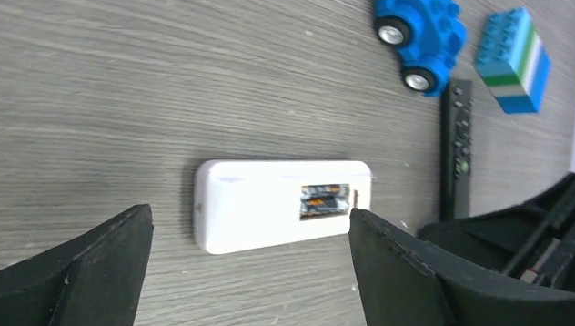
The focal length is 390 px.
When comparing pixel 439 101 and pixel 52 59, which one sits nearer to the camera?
pixel 52 59

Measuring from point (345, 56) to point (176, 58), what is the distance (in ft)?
0.427

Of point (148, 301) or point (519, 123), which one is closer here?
point (148, 301)

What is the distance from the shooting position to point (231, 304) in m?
0.228

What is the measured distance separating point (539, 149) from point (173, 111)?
529mm

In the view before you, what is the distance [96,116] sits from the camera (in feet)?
0.565

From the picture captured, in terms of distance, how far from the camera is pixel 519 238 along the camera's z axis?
306mm

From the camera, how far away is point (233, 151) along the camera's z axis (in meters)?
0.223

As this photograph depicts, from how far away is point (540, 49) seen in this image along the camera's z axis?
436 mm

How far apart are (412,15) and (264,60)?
0.384 feet

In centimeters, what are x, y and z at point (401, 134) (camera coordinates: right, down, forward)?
(9.3, -2.4, 33.3)

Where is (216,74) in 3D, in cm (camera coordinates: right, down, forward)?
(-3.9, -4.8, 21.3)

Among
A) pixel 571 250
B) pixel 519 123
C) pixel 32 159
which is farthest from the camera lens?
pixel 519 123

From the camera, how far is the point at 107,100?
175 mm

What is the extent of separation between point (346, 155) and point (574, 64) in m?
0.532

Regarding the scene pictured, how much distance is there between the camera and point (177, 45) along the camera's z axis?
197 mm

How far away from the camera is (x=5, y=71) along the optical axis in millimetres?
148

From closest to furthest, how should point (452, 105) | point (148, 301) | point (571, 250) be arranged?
point (148, 301)
point (571, 250)
point (452, 105)

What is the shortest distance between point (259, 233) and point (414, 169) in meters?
0.186

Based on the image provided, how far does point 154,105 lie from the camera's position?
190 millimetres

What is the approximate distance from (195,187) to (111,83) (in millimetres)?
67

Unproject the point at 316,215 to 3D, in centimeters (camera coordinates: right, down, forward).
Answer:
(1.7, 3.2, 24.3)

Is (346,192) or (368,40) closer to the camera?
(346,192)
